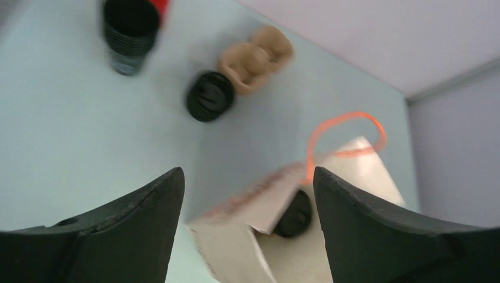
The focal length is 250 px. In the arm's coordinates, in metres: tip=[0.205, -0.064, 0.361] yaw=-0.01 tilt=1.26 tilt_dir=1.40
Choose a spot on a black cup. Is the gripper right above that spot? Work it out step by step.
Black cup: at (131, 26)
Where the gripper would land: (160, 213)
Error right in the picture ~ -0.094 m
Error up in the picture ~ 0.291 m
Picture right, in the arm's axes = (cos(yaw), sin(yaw)) = (cos(-0.01), sin(-0.01)) = (1.000, -0.010)
Picture up, in the arm's axes = (-sin(yaw), cos(yaw)) = (0.010, 1.000)
Move = error right * picture right + error up * picture up = -0.094 * (1.000, -0.010) + 0.291 * (0.010, 1.000) = (-0.091, 0.292) m
Goal = tip + move = (0.205, -0.064) + (-0.091, 0.292) = (0.114, 0.228) m
Distance to move = sqrt((-0.091)**2 + 0.292**2) = 0.306 m
Lined up (within 0.02 m)? 0.306 >= 0.02, so no
